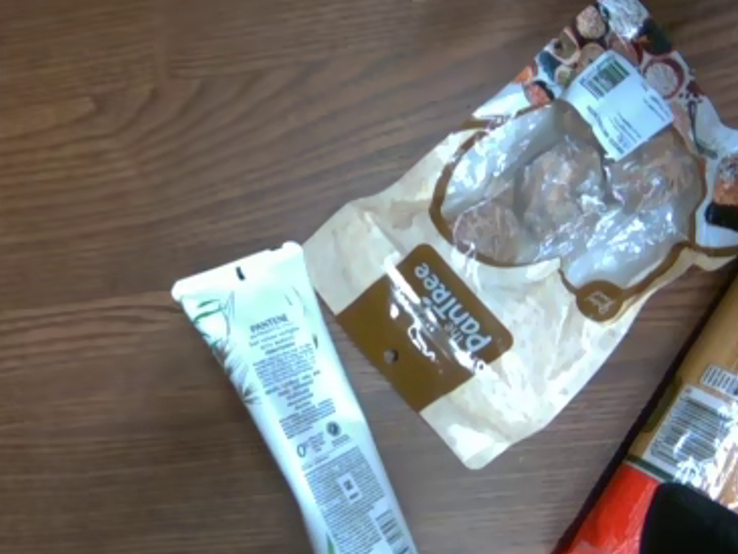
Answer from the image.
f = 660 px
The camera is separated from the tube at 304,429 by 324 millimetres.
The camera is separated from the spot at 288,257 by 363 millimetres.
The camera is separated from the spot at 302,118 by 383 millimetres.
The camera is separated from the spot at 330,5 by 392 millimetres.
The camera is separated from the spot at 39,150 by 374 millimetres.
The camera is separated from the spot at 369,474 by 332 millimetres.
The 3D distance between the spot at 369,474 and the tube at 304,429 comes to 40 millimetres.
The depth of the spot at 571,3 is 398 millimetres.
